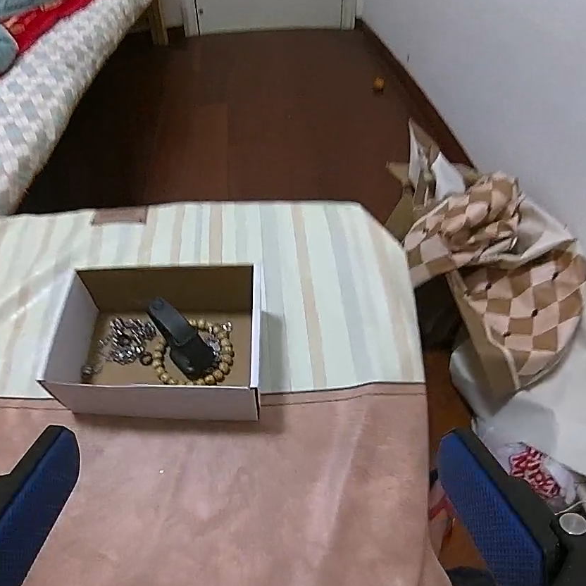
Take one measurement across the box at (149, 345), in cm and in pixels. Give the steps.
Physical size ~ 13.7 cm
Edge pixels: (148, 417), (151, 267)
Apparent size = sqrt((151 - 148)**2 + (417 - 267)**2) = 150 px
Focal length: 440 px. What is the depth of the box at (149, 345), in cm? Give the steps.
Depth = focal length * physical size / apparent size = 440 * 13.7 / 150 = 40.2 cm
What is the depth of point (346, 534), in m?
0.309
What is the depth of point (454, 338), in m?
0.848
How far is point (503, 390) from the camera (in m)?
0.645
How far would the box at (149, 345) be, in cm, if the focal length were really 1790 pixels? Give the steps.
Depth = focal length * physical size / apparent size = 1790 * 13.7 / 150 = 163.5 cm
